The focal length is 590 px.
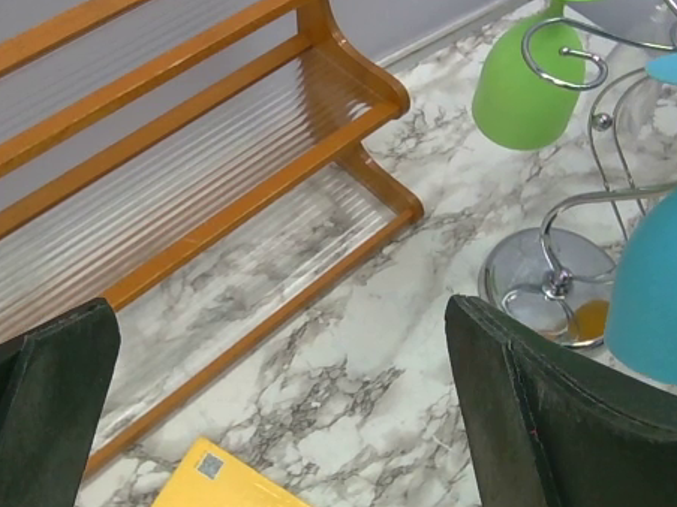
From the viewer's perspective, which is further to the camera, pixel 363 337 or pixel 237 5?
pixel 363 337

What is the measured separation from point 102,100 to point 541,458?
13.88 inches

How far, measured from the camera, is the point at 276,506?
501 mm

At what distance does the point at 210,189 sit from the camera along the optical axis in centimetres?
64.6

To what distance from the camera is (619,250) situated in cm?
65.0

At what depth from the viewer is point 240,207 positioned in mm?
485

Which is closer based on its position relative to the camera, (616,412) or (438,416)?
(616,412)

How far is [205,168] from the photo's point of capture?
0.646m

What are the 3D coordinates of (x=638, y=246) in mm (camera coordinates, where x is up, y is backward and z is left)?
(5, -343, -172)

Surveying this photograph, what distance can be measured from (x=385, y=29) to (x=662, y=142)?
37.5 centimetres

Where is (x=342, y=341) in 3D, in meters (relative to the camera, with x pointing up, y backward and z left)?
(-0.088, -0.594, -0.003)

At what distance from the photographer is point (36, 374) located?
10.2 cm

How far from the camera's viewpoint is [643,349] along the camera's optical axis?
34.2 cm

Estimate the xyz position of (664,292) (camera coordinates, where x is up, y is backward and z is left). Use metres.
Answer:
(-0.021, -0.325, -0.176)

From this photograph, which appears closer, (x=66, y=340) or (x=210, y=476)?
(x=66, y=340)

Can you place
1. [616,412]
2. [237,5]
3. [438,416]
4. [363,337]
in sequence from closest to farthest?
[616,412] → [237,5] → [438,416] → [363,337]

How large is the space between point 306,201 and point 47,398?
58.2 cm

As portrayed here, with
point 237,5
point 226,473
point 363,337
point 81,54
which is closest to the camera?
point 81,54

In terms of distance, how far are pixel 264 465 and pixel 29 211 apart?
0.303 m

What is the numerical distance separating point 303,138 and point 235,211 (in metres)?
0.235

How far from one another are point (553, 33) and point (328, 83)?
25.9 cm

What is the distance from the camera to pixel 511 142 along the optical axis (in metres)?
0.485

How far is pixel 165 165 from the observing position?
62.1 centimetres
